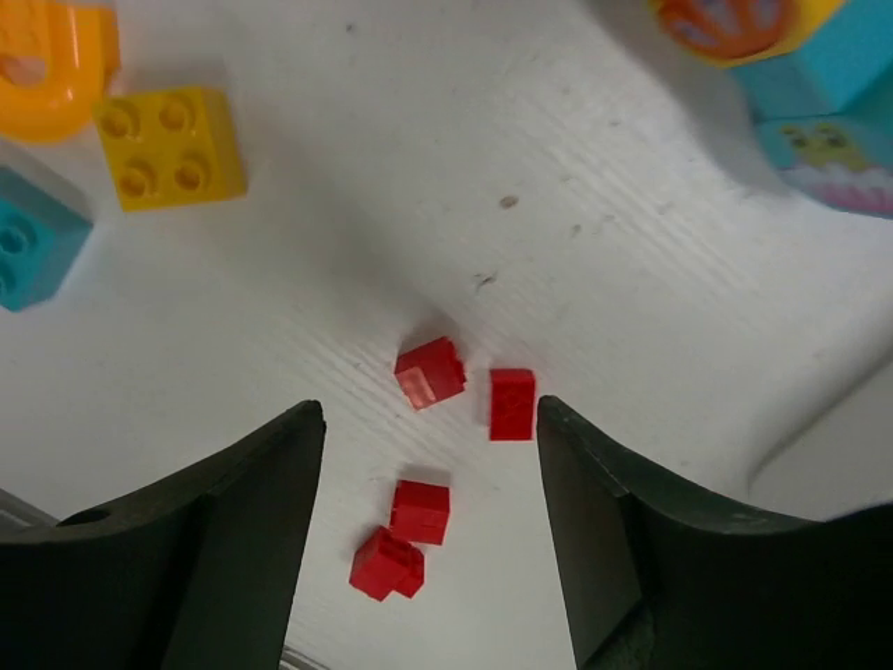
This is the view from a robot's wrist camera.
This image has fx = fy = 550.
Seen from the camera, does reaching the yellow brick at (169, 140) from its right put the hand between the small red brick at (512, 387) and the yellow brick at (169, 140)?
Yes.

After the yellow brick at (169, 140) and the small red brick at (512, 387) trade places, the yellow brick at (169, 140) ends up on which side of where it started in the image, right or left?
Right.

